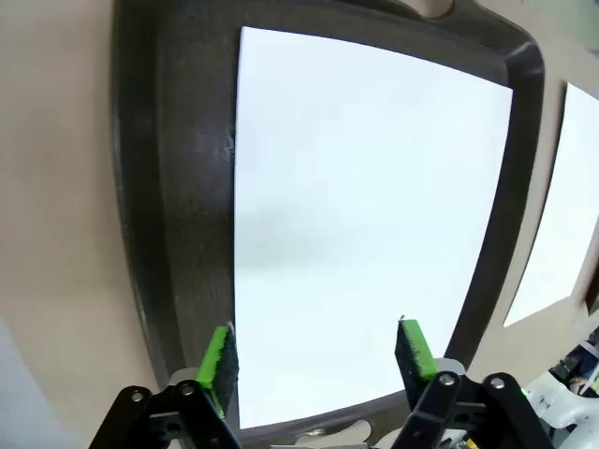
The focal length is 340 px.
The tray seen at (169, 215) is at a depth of 16.9cm.
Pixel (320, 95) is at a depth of 17.2cm.
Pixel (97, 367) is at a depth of 19.0cm.
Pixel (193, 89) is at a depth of 14.7cm.
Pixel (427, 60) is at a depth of 18.5cm.
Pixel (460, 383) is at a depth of 9.3cm.
